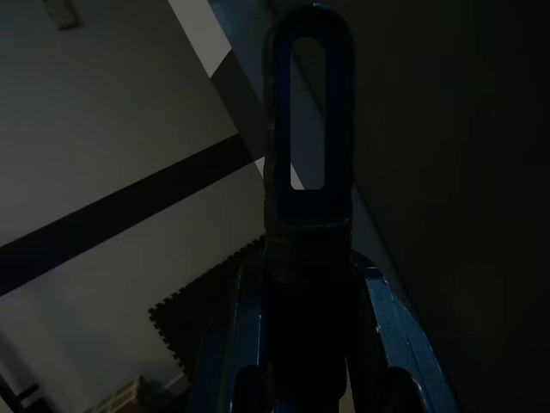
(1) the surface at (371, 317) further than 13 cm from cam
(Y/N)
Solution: N
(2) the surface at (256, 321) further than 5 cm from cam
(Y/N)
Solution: Y
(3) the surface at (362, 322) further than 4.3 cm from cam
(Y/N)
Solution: Y
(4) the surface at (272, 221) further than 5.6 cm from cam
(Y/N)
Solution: Y
